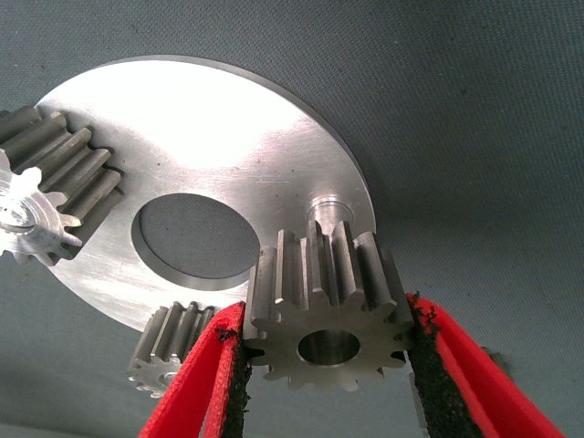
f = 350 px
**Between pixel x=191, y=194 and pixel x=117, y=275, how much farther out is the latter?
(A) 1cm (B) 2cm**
B

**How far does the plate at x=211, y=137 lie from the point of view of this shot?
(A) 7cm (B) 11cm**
B

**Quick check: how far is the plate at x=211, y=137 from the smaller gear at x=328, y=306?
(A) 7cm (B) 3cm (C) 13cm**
A

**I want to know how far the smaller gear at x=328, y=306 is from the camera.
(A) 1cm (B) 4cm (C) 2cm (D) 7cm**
D

